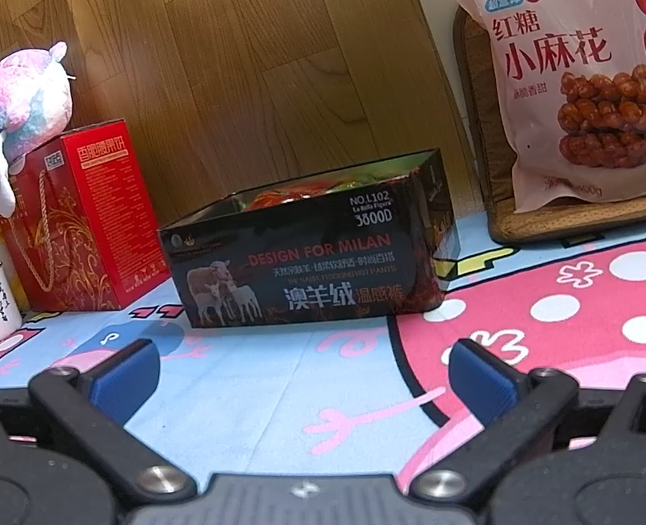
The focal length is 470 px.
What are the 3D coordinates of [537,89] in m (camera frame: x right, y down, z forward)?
(0.176, -0.137, 0.334)

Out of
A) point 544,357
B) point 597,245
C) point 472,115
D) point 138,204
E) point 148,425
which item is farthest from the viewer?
point 138,204

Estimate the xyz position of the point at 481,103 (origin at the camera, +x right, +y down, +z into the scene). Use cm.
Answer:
(15.6, -15.2, 42.0)

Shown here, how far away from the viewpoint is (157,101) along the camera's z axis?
497 millimetres

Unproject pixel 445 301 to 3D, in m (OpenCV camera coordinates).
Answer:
(0.075, 0.025, 0.282)

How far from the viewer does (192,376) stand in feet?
0.92

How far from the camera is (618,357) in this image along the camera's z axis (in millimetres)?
175

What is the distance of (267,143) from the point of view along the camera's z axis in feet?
1.60

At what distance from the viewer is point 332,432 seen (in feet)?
0.65

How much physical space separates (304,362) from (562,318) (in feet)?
0.47

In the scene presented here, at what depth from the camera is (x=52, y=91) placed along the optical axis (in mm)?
454

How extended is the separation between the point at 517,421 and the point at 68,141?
1.529 ft

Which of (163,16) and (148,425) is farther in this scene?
(163,16)

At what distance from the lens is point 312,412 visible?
0.711 feet

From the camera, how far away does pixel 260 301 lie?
0.32 metres

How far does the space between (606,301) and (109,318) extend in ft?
1.39

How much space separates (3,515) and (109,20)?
58.1cm

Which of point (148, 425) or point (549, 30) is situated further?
point (549, 30)

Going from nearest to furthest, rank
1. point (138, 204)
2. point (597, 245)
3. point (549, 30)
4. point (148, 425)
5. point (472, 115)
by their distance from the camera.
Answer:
point (148, 425), point (597, 245), point (549, 30), point (472, 115), point (138, 204)

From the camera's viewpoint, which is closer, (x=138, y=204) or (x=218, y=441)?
(x=218, y=441)

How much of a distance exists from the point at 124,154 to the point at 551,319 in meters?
0.45

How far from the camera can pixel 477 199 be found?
1.487 feet

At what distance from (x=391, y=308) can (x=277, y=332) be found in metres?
0.08
